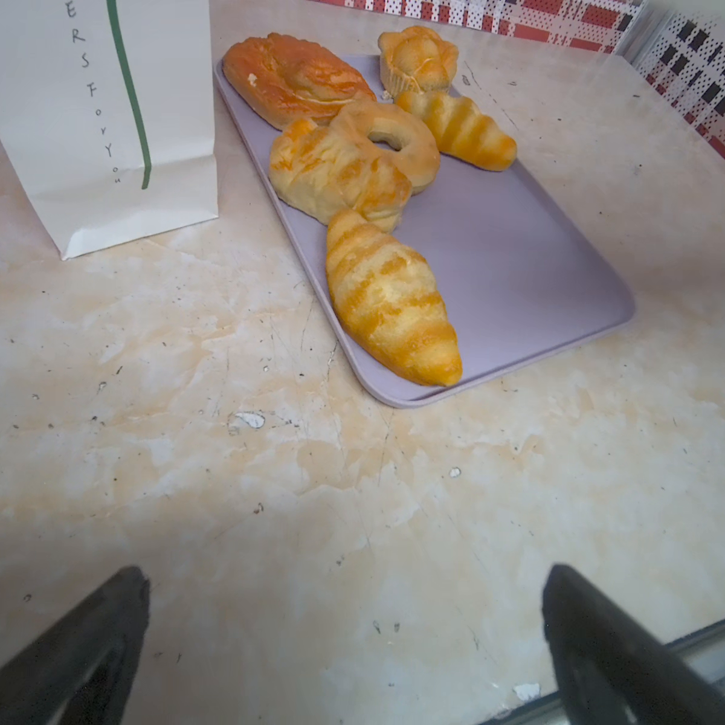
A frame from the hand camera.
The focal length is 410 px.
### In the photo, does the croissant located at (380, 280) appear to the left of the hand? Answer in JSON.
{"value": false}

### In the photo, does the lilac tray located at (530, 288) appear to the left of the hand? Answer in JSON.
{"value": false}

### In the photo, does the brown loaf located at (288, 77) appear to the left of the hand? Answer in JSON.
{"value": true}

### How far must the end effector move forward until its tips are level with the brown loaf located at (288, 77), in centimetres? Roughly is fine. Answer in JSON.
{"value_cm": 37}

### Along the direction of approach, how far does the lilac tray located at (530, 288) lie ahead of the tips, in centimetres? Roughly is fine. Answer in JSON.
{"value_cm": 27}

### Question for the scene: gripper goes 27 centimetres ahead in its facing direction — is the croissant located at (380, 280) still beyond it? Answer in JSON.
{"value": false}

